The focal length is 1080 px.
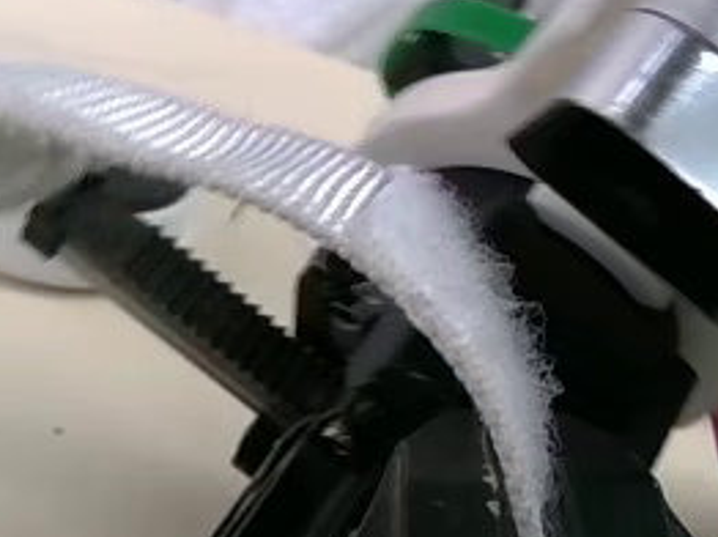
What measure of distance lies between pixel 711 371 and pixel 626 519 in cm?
7.2

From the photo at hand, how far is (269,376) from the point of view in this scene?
0.15m

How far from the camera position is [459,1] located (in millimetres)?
160

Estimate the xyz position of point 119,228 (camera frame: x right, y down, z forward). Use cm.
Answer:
(-3.2, -0.5, 14.7)

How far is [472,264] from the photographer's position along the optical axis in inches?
3.51

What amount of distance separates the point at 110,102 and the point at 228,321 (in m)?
0.07

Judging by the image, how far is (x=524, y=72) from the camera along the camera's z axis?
110 millimetres

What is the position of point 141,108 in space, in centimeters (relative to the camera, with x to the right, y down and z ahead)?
(-1.6, -1.2, 8.3)

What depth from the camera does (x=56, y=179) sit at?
0.09 m

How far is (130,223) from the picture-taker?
14.9cm

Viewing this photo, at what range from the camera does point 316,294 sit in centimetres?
15.2

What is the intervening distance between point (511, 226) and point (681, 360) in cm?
2.8

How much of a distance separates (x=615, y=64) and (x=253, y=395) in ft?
0.26

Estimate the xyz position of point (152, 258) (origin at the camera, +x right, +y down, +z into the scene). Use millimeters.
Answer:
(-28, -1, 148)

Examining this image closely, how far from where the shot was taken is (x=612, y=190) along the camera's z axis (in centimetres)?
9.7

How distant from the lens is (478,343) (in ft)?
0.27
